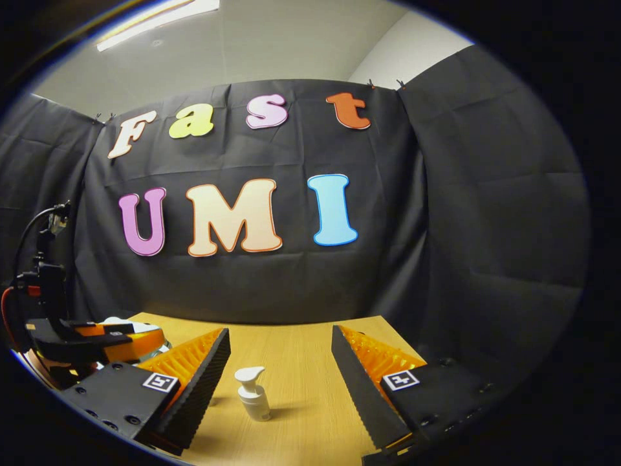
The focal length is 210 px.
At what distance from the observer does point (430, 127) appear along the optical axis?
0.767m

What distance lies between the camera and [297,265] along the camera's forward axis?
2.543ft

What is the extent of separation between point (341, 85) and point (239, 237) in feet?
3.781

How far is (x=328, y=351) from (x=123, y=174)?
129.4 cm

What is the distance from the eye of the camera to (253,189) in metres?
0.794

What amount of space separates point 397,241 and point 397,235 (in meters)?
0.031

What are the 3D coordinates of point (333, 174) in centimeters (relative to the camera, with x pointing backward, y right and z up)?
(-83.5, 10.0, 27.6)

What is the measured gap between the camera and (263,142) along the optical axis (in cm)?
84.9

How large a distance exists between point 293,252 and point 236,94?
1.053 m

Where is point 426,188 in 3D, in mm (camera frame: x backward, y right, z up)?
(-853, 551, 239)

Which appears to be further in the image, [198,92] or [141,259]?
[198,92]

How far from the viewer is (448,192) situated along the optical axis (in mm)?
732

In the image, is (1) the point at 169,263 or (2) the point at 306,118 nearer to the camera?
(1) the point at 169,263

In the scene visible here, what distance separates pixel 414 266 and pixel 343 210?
0.421m

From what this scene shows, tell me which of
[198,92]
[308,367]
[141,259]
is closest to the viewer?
[308,367]

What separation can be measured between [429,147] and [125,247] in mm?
1534

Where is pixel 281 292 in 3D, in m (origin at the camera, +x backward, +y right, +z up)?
(-0.775, -0.111, -0.262)

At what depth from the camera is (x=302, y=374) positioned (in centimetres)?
46.4

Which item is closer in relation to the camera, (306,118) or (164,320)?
(164,320)

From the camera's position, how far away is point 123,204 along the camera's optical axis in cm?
68.9

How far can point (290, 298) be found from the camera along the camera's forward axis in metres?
0.781

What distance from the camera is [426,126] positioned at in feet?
2.584

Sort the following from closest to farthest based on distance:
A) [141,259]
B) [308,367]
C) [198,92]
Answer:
[308,367], [141,259], [198,92]
